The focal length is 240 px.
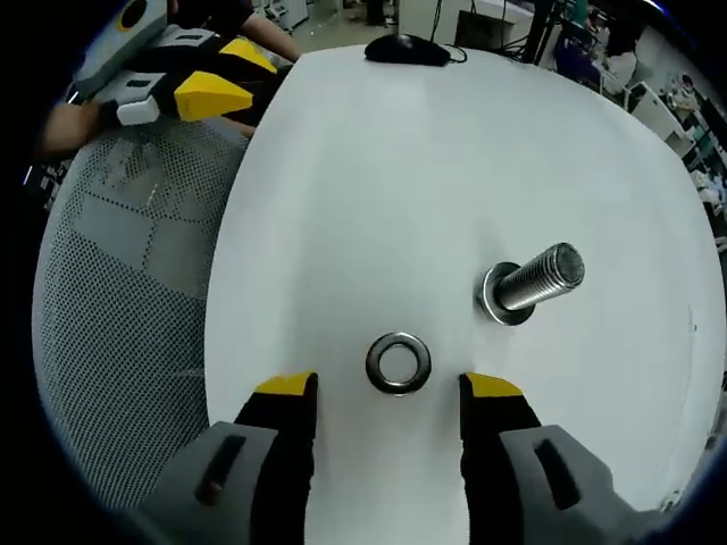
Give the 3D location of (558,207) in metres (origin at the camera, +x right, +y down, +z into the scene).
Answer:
(0.147, -0.052, 0.151)

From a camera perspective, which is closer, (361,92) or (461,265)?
(461,265)

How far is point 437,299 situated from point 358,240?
0.201ft

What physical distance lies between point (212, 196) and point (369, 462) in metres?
0.24

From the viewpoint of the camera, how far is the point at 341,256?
0.15 meters

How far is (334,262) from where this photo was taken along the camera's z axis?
148 mm

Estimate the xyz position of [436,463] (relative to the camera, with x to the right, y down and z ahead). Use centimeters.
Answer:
(3.5, 11.5, 10.5)

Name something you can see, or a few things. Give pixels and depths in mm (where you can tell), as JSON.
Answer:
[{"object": "mesh chair", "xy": [125, 330]}, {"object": "threaded stud", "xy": [531, 283], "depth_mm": 85}, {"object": "washer", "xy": [398, 361], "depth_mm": 127}]

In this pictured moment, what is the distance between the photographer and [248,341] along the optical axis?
136mm

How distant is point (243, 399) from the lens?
124 millimetres

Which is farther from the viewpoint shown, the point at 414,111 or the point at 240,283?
the point at 414,111

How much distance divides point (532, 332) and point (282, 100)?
1.086 ft

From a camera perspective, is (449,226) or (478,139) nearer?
(449,226)

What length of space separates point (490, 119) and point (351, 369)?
9.73 inches

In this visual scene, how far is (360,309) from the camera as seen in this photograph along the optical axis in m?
0.14

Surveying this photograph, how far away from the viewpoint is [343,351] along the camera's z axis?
131mm

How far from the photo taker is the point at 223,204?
0.18 metres

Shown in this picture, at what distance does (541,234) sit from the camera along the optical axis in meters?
0.14
